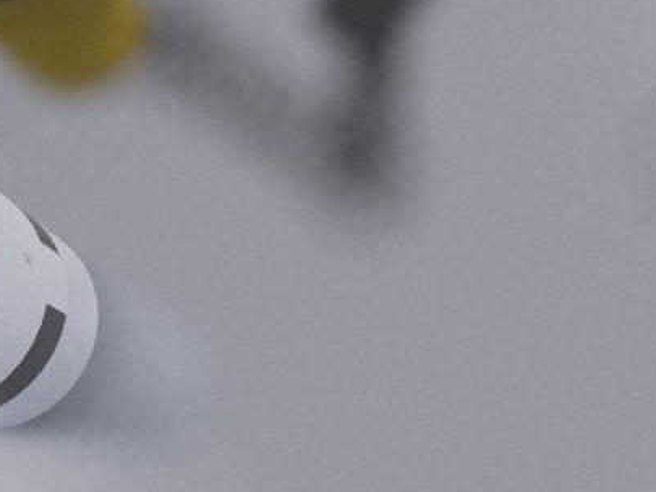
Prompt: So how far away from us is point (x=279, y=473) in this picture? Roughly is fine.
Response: 0.44m

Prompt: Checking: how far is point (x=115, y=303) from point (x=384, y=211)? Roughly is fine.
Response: 0.12m

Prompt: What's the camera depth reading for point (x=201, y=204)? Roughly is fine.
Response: 0.47m

